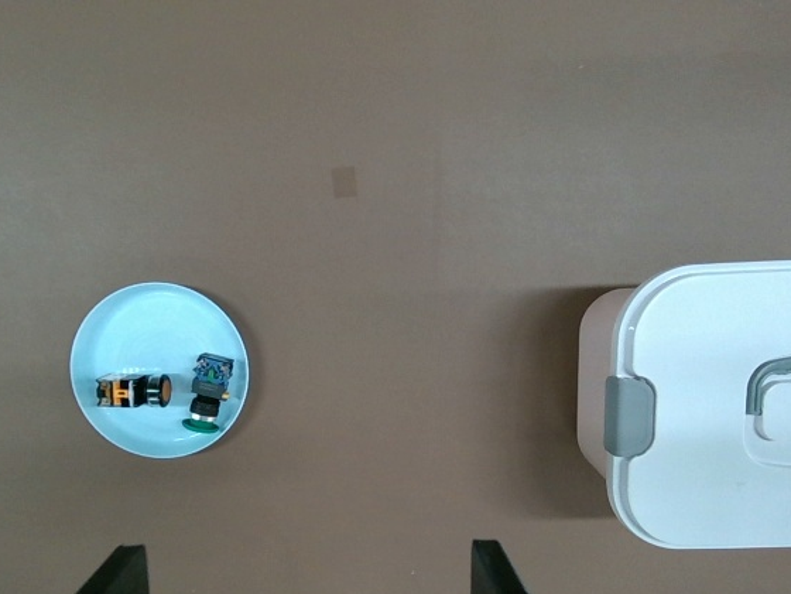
the white box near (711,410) side-to-side offset relative to the gripper (centimetres; positive means right)	29.8
the orange switch side-to-side offset relative to the gripper (centimetres; positive means right)	-20.8
fingertip approach distance the white box (centimetres)	26.7
the orange switch depth from viewpoint (centimetres)	54.4
